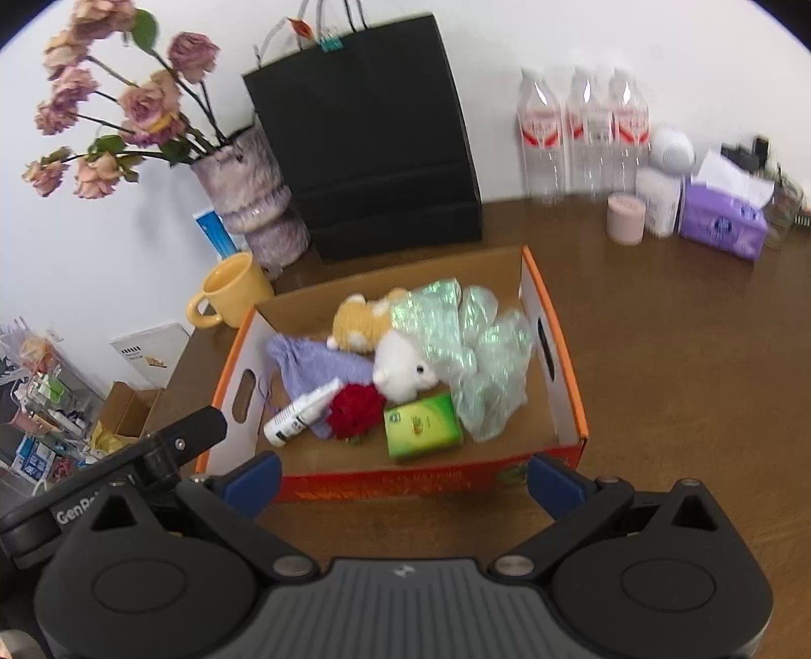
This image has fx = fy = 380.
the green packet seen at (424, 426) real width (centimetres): 6
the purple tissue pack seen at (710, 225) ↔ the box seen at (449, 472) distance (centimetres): 49
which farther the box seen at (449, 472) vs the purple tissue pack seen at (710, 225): purple tissue pack
